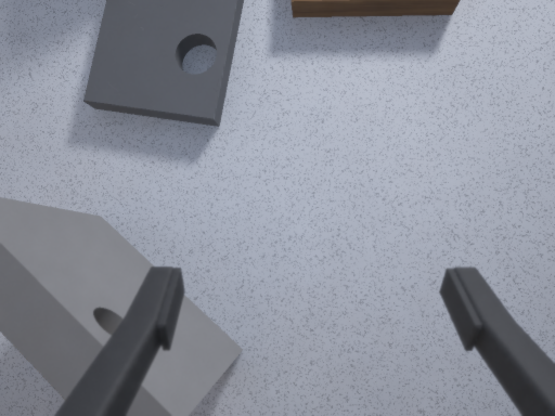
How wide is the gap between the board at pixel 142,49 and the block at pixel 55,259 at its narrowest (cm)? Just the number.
6.7
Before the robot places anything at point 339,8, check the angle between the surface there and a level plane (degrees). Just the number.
90
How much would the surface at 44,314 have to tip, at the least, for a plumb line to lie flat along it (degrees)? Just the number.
90
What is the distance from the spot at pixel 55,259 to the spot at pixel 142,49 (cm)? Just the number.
14.7
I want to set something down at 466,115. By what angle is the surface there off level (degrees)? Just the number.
0
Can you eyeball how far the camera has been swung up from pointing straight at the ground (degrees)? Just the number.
9
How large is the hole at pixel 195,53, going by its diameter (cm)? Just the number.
2.6
